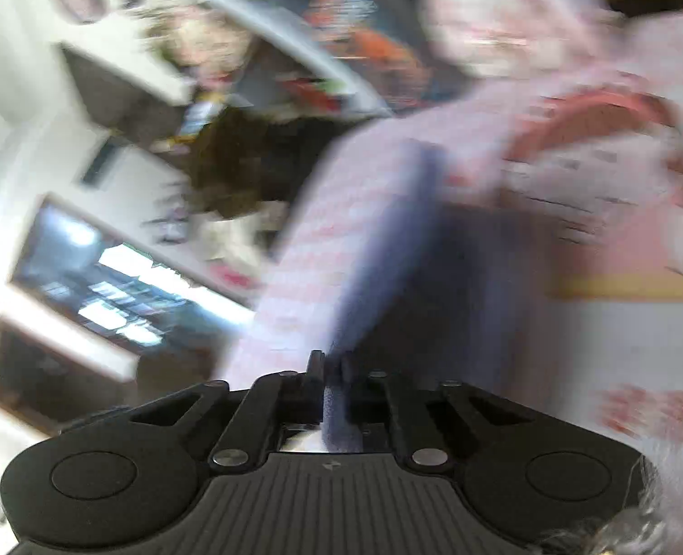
quick q: pixel <253, 377> farther from cam than pixel <351, 417>?
=> yes
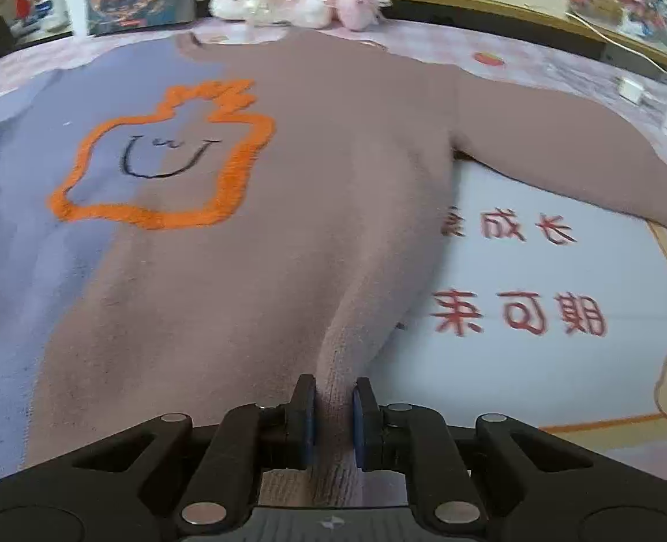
quick q: pixel <346, 245> farther from cam than pixel <611, 237>?
=> no
